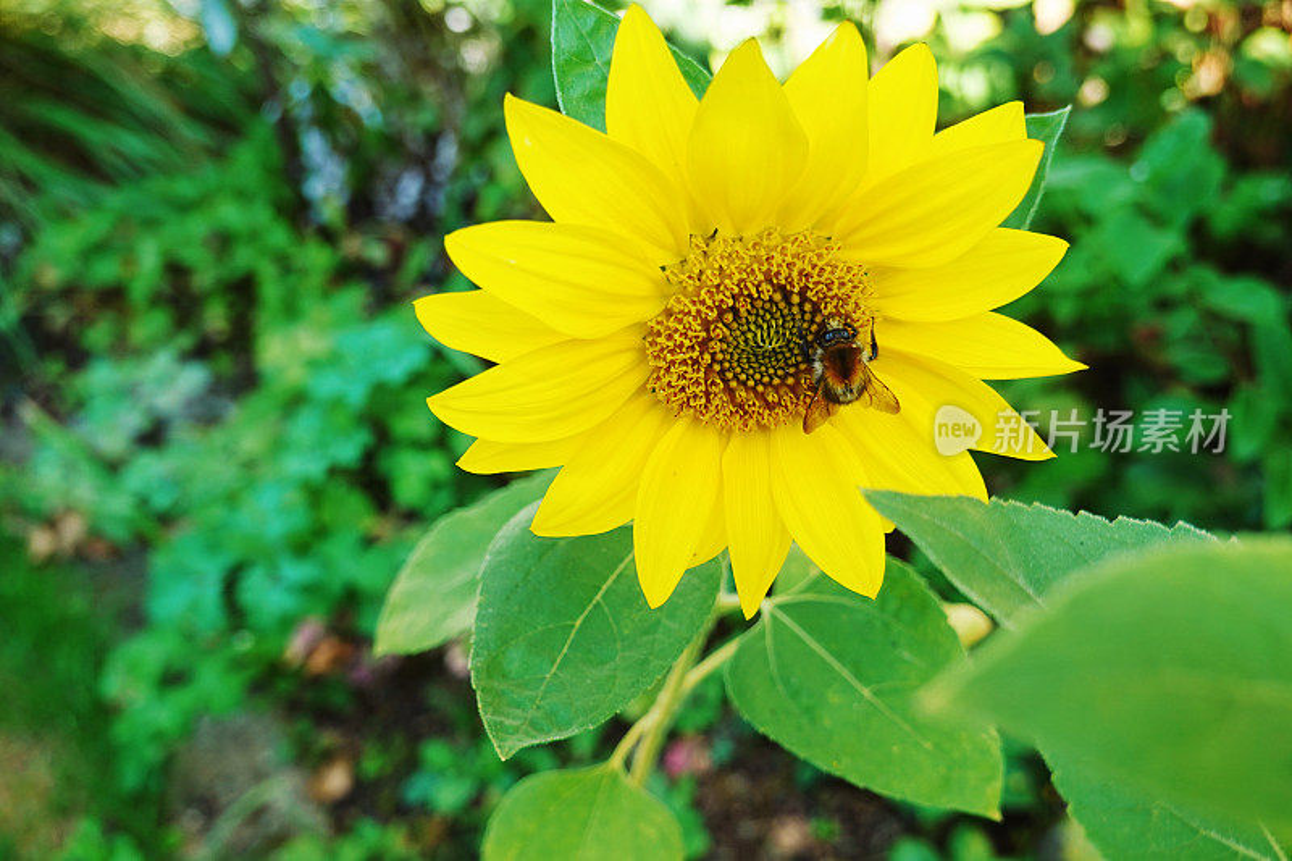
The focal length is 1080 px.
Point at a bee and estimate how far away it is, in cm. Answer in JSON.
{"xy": [843, 373], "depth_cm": 17.6}
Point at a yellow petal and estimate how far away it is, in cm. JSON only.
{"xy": [546, 391], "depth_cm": 16.5}
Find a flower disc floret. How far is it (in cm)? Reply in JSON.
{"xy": [750, 325], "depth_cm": 18.4}
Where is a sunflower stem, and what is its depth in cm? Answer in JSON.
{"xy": [671, 701], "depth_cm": 21.2}
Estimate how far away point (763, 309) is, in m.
0.18
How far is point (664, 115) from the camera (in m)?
0.16
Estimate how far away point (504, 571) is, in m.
0.17
